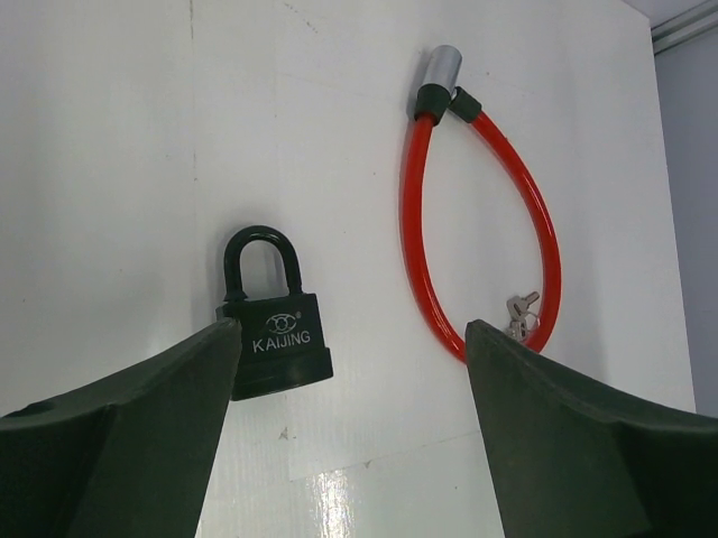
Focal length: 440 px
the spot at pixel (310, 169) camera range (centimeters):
27.1
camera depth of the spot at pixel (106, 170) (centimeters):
21.0
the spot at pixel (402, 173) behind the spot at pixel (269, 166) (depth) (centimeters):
5.4
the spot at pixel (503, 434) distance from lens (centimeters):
11.2
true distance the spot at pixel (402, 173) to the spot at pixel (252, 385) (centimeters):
17.9
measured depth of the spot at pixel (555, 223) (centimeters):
40.7
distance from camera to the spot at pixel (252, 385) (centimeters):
21.2
